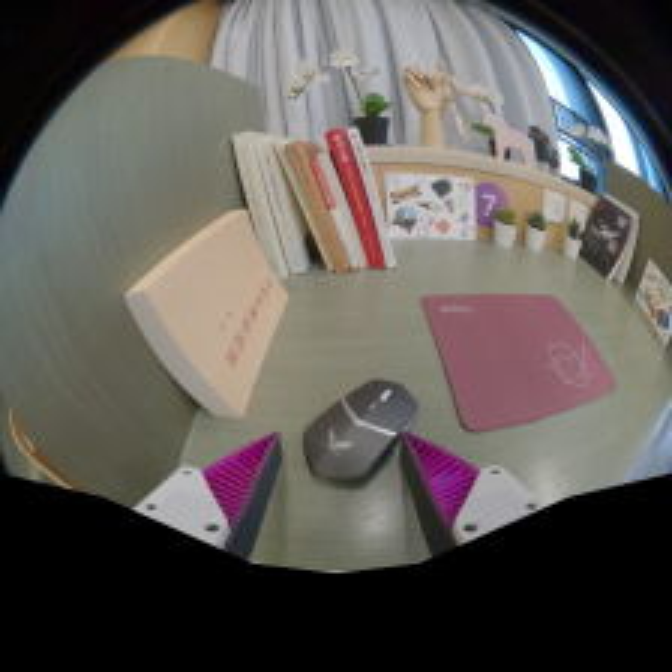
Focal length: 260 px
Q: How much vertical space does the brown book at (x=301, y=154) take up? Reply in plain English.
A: It's 21.9 centimetres tall.
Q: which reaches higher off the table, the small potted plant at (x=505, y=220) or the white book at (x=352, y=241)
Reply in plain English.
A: The white book is taller.
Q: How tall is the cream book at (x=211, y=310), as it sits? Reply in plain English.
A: It's 14.8 centimetres tall.
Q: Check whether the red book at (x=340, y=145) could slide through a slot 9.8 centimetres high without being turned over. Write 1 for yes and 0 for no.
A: 0
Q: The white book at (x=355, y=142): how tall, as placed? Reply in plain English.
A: Its top is 23.1 centimetres up.
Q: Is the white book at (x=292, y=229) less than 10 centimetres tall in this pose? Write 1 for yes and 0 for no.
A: 0
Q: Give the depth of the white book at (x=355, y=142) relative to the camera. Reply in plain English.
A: Around 30.5 centimetres.
